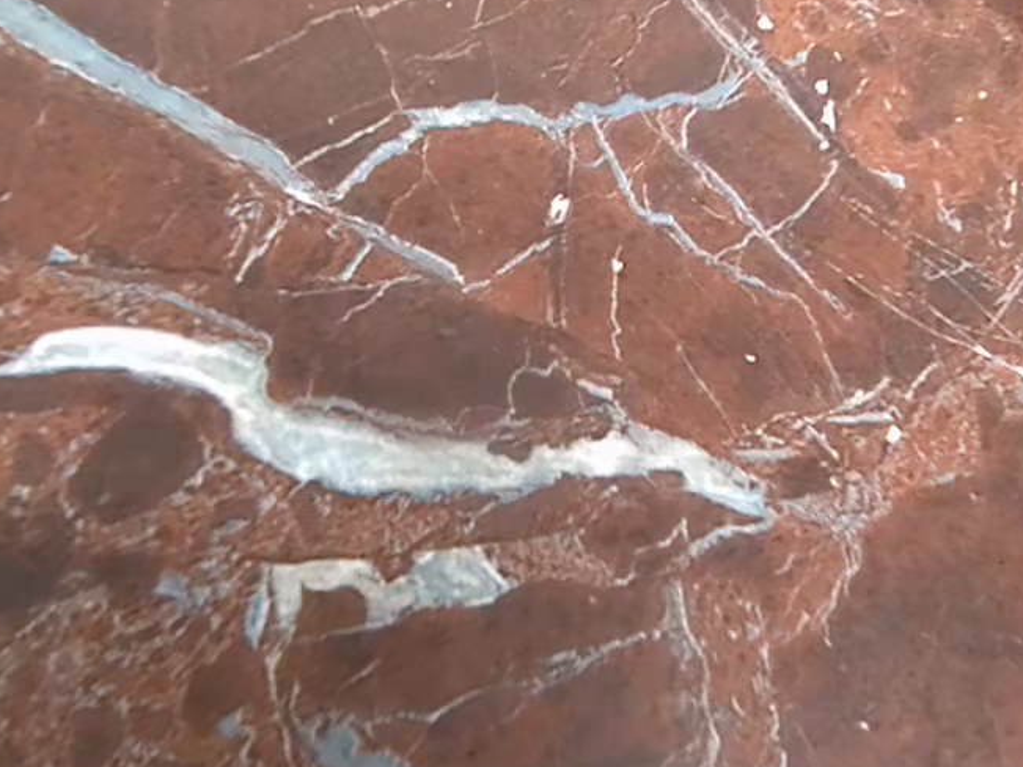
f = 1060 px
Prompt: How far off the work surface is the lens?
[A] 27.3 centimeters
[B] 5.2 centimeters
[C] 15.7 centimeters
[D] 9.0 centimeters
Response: C

